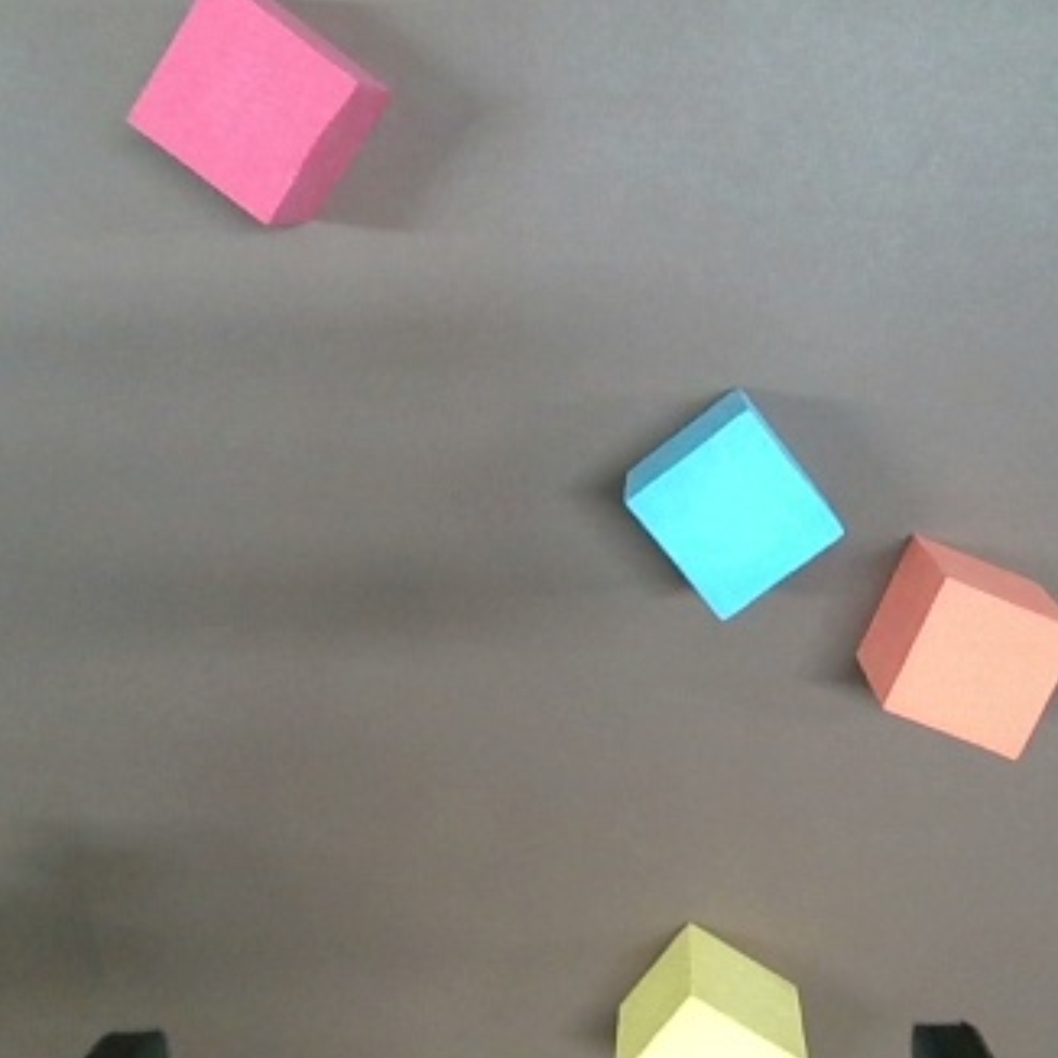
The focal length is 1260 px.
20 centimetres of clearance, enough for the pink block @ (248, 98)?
Yes.

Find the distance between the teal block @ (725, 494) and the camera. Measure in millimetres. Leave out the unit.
469

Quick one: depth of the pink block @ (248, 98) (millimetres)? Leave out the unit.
431

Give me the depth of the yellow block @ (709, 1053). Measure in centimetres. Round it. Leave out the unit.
54

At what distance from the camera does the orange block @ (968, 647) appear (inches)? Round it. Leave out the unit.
19

